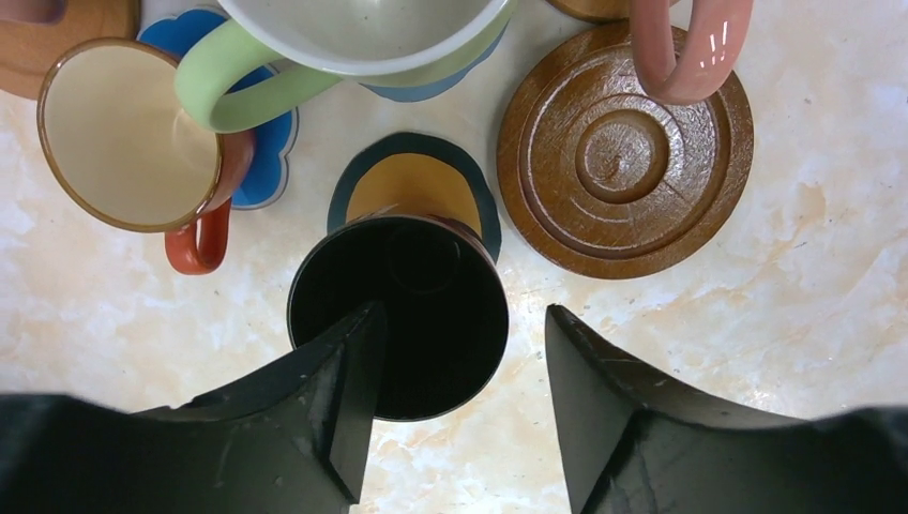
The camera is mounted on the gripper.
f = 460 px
- If something struck the blue scalloped coaster located at (268, 145) on its right as seen in the photo, would the blue scalloped coaster located at (268, 145) move toward the middle or the edge of the frame?
- the edge
- From the camera's view, if the gripper moved a little rightward, would the space between it and the orange cup located at (129, 134) get larger or smaller?
- larger
- If a tracker's offset is estimated x minus true x (rightward positive), and it put the estimate on the orange cup located at (129, 134) when the truth was the black cup located at (412, 321), is the offset positive or negative?
- negative
